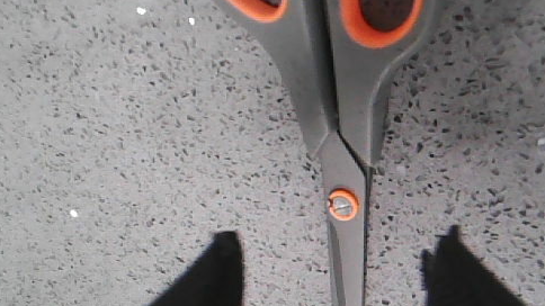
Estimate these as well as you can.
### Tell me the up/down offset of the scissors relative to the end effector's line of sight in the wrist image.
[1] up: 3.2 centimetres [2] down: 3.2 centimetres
1

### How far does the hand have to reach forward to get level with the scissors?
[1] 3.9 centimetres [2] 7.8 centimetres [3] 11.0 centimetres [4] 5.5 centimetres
4

